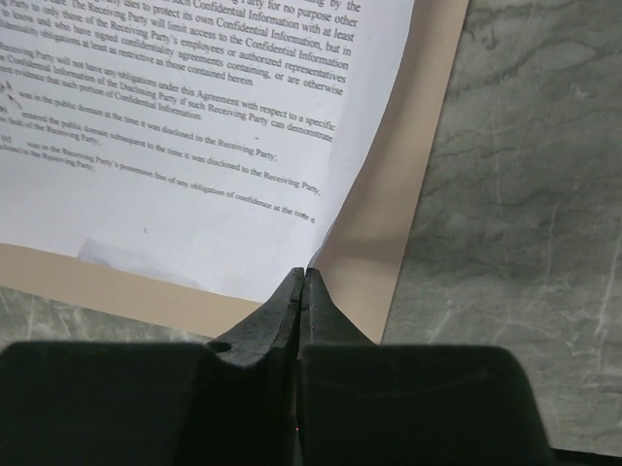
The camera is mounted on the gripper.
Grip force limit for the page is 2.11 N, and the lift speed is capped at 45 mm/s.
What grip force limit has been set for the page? The grip force limit for the page is 2.11 N.
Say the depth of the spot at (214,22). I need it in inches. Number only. 5
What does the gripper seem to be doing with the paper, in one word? Grasping
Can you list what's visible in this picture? A printed paper document, a tan folder or backing sheet, a dark gripper and a greenish-grey marbled surface.
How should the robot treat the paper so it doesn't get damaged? Pinch it gently by the edge and lift it slowly so it doesn't crease or tear.
